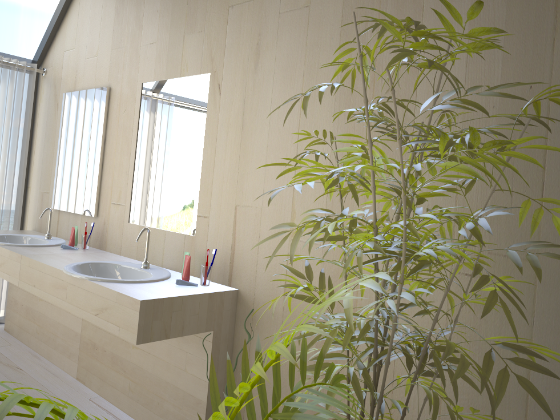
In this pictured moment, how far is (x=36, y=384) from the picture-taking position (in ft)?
9.95

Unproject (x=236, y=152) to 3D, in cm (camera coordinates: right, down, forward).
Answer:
(-21, -28, 246)

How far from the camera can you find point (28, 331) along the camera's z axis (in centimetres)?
366

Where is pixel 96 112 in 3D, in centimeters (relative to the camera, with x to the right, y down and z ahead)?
(-124, -66, 338)

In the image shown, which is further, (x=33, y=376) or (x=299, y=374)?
(x=33, y=376)

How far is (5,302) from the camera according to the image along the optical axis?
13.2 ft

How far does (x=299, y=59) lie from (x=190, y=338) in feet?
4.55

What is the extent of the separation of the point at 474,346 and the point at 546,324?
0.23 m

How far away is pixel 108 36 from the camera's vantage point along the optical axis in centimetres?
337

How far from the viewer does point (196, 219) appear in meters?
2.65

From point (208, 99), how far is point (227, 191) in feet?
1.71

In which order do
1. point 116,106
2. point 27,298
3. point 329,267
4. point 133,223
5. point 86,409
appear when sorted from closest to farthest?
point 329,267
point 86,409
point 133,223
point 116,106
point 27,298

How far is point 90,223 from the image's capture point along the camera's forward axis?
340 cm

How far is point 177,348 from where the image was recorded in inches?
98.1

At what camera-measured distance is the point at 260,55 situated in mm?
2375

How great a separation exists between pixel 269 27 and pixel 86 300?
152cm

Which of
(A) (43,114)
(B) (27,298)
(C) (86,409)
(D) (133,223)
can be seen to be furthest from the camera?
(A) (43,114)

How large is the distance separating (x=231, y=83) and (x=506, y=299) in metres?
1.60

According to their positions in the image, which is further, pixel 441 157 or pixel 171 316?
pixel 171 316

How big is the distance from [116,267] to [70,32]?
6.81ft

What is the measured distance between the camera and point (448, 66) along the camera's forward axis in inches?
68.8

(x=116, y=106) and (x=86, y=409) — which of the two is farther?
(x=116, y=106)

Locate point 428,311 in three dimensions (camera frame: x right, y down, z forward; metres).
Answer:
(0.36, 0.25, 1.26)
